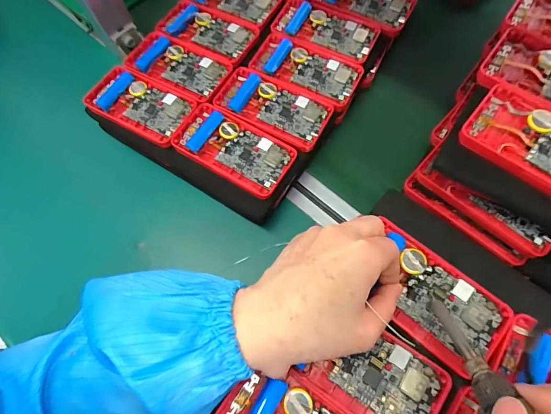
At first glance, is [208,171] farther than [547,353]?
Yes

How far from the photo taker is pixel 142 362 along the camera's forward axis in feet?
0.613

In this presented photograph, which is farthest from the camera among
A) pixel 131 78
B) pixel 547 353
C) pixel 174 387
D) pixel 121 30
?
pixel 121 30

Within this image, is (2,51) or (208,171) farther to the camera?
(2,51)

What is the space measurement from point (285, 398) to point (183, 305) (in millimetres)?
103

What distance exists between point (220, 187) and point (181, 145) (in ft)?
0.198

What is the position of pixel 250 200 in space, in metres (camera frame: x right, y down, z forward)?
(-0.025, -0.006, 0.350)

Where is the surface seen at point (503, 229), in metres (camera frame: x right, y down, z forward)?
(0.193, 0.019, 0.298)

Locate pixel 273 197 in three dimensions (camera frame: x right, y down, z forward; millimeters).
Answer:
(-2, -9, 351)

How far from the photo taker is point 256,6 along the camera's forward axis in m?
0.439

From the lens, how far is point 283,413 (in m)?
0.245

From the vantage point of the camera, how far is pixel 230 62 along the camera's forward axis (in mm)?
403

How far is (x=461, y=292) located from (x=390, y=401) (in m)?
0.095

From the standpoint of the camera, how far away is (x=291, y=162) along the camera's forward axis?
353 millimetres

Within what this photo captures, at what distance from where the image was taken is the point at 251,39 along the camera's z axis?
0.419 m

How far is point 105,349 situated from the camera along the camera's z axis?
0.612 feet

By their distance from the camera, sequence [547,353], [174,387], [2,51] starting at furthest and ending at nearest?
[2,51]
[547,353]
[174,387]

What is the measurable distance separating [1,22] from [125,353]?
0.592 m

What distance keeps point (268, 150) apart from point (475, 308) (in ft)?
0.747

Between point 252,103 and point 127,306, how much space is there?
24.9cm

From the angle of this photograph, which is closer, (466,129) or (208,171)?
(466,129)

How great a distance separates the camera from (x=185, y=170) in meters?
0.375

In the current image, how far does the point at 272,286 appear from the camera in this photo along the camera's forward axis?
221mm
